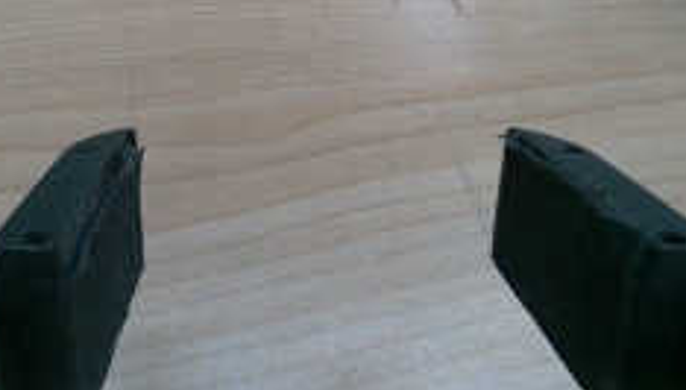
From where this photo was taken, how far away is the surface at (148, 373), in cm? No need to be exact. The surface at (148, 373) sits about 14 cm away.
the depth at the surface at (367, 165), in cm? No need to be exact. 18 cm or so.
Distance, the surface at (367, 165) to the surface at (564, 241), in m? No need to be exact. Roughly 0.09 m in a straight line.
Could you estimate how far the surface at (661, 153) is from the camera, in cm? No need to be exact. Maybe 20 cm.
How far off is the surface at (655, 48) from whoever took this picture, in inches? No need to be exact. The depth is 9 in.
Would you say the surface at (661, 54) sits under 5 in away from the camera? no
